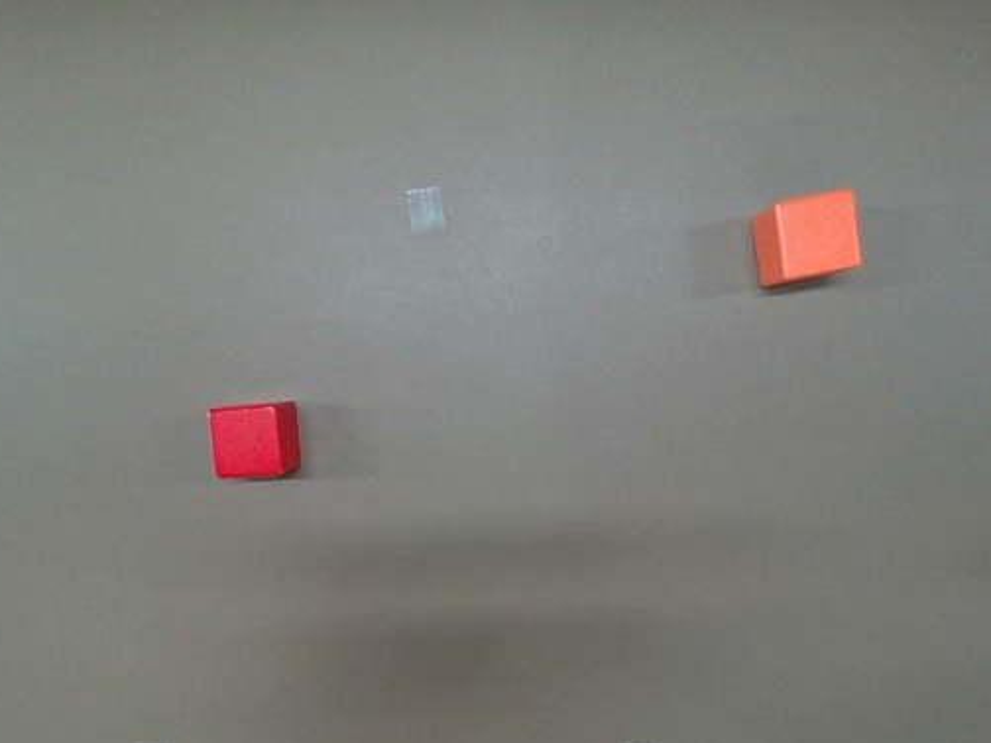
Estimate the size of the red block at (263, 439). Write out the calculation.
True size ≈ 5.9 cm
Edges: (213, 444), (297, 437)
Size in the image = √((297 − 213)² + (444 − 437)²) = 84 px
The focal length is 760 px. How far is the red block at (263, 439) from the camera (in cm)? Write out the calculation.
Depth = focal length × true size ÷ size in the image = 760 × 5.9 ÷ 84 = 53.4 cm
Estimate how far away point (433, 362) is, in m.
0.56
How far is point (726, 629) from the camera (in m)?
0.57
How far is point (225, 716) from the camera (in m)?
0.61
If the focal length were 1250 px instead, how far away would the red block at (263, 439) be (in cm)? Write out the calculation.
Depth = focal length × true size ÷ size in the image = 1250 × 5.9 ÷ 84 = 87.8 cm
